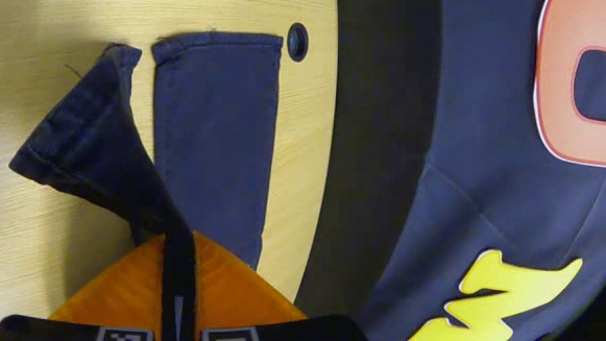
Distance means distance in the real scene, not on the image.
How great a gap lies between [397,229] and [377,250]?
0.247ft

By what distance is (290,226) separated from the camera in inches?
23.50

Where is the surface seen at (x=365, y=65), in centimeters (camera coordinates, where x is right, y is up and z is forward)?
(11.0, 18.5, 51.8)

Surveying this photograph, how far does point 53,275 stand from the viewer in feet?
0.747

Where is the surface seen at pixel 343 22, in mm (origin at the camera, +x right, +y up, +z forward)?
(82, 267, 505)

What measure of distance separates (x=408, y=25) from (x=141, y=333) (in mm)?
500

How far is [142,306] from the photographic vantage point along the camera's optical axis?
3.45 inches

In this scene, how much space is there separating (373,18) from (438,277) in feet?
1.689

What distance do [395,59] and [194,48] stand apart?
32.4cm

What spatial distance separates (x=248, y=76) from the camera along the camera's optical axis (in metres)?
0.350

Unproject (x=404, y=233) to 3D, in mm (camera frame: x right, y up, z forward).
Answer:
(182, -127, 560)

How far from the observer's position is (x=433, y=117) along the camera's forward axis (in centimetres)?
46.5

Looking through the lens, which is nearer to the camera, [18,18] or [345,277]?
[18,18]

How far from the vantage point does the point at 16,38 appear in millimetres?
137

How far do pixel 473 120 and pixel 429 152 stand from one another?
8.8 centimetres

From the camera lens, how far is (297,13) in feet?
1.342

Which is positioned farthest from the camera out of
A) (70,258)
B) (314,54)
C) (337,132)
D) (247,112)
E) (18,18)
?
(337,132)

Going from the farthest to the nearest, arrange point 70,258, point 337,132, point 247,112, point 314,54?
point 337,132 → point 314,54 → point 247,112 → point 70,258

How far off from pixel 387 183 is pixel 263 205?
0.708ft

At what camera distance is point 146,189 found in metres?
0.151

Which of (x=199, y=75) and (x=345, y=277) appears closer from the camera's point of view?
(x=199, y=75)

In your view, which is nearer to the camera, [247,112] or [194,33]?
[194,33]

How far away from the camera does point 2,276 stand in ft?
0.600
